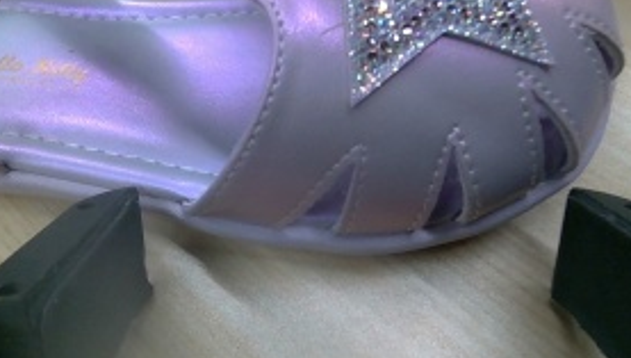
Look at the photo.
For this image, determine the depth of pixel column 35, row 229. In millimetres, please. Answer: About 104 mm
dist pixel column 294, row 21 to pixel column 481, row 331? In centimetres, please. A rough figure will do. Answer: About 7 cm
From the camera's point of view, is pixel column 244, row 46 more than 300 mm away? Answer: No
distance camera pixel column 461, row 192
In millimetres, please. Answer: About 87 mm
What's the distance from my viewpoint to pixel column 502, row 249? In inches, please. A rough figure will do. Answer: About 4 in
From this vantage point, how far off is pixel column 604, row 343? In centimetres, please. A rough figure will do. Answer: About 8 cm
